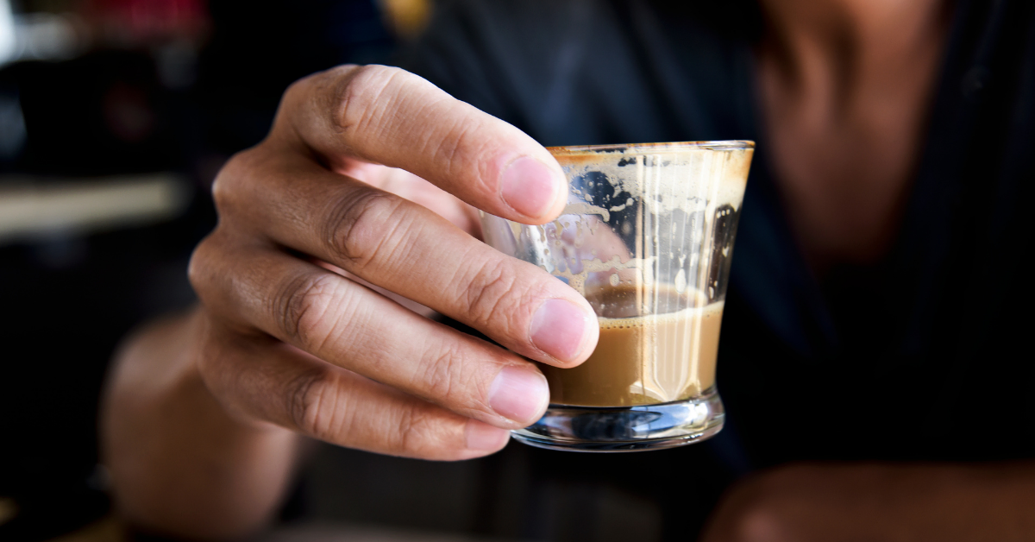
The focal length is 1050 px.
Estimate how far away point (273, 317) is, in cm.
24.2
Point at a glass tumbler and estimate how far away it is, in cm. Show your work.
Location: (640, 290)
Opposite edges: (621, 449), (655, 144)
Apparent size = sqrt((655 - 621)^2 + (449 - 144)^2) = 307 px
Actual size: about 6.8 cm
Depth = focal length * actual size / apparent size = 1050 * 6.8 / 307 = 23.3 cm
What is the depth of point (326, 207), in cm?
23.2
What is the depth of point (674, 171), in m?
0.222
